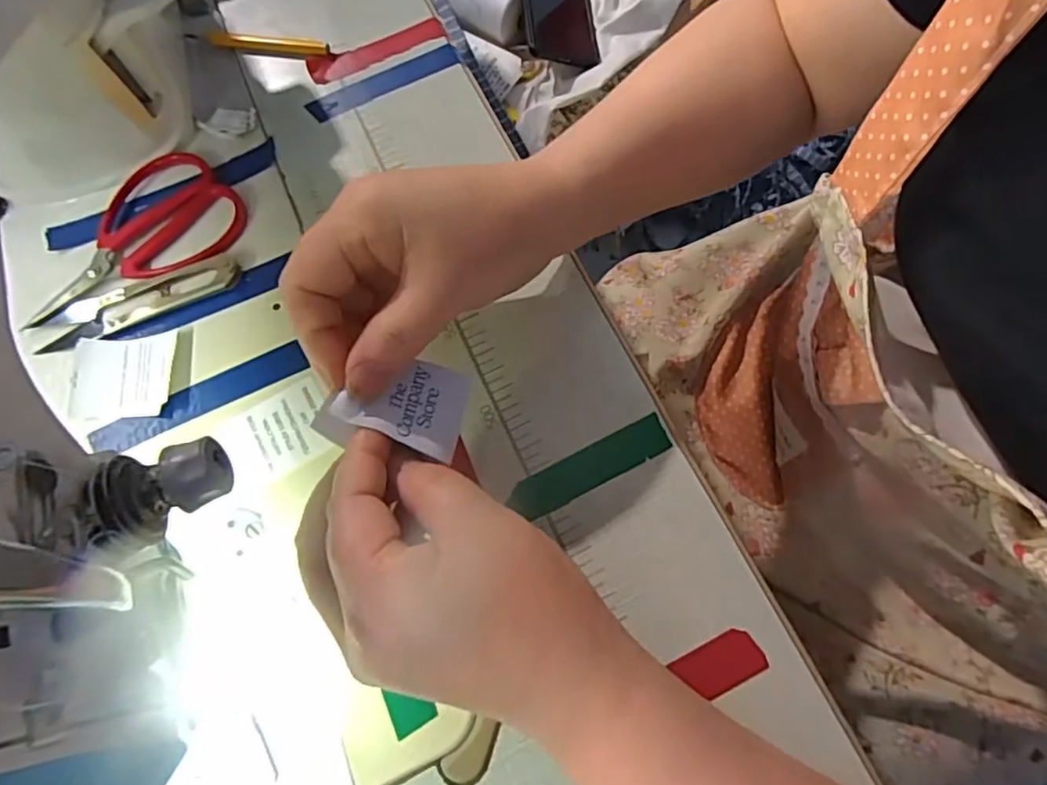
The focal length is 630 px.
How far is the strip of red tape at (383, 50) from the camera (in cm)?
37.0
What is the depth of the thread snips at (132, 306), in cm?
31.2
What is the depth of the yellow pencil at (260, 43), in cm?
37.2
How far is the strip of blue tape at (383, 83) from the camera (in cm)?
36.1
